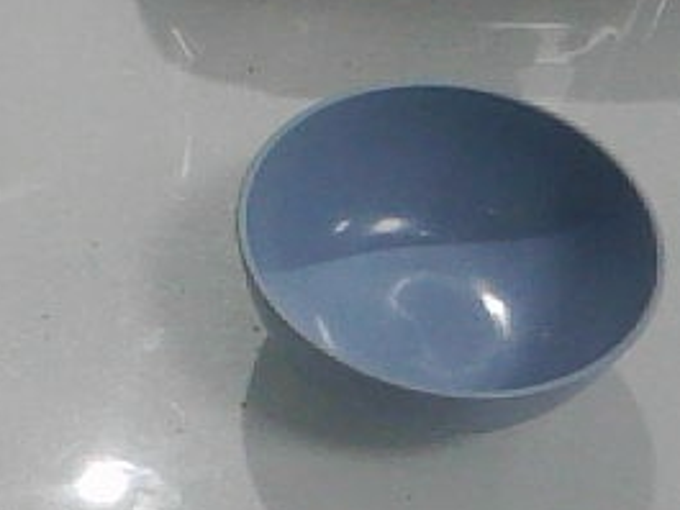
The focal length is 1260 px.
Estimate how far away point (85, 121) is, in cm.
51.0
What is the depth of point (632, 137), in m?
0.51
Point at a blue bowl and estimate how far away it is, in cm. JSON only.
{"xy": [455, 262], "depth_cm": 45.9}
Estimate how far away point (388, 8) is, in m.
0.55
